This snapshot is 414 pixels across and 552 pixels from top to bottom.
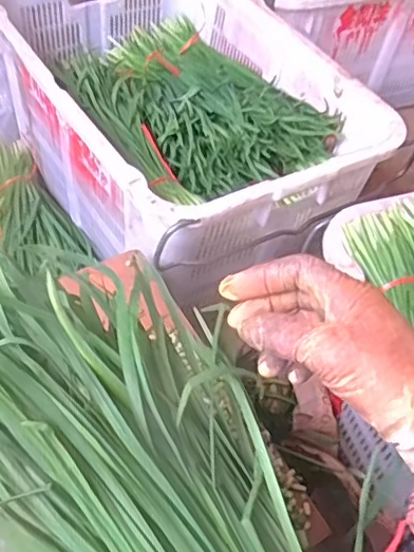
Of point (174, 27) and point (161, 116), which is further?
point (174, 27)

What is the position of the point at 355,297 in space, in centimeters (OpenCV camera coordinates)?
(8.4, 1.2, 34.5)

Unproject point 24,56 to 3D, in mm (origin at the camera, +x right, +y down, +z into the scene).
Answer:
(-297, -356, 983)

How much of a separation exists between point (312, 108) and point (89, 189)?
0.438 meters

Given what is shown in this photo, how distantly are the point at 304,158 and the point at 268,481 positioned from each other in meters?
0.761

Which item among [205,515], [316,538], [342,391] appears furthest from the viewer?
[316,538]

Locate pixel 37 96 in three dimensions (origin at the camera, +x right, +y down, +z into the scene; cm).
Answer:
(-30.0, -31.7, 106.6)

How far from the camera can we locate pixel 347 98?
1.063 meters

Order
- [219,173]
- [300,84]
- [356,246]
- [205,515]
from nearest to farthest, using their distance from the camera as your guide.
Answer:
[205,515]
[356,246]
[219,173]
[300,84]

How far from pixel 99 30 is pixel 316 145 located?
22.06 inches

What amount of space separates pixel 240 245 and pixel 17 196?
500 millimetres

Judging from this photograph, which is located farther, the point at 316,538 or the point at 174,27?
the point at 174,27

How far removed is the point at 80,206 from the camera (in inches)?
43.68

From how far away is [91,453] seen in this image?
0.364 m

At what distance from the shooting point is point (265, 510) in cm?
40.7

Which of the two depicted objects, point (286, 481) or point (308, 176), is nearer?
point (286, 481)

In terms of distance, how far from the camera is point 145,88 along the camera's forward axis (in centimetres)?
117.1

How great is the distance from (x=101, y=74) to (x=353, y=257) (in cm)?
58.4

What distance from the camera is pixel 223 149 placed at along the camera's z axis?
101.8 centimetres

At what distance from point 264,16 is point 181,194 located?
46.8 centimetres

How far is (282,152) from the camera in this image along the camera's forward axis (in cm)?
106.7

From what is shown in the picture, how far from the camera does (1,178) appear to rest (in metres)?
1.235

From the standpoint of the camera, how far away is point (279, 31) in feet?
3.750
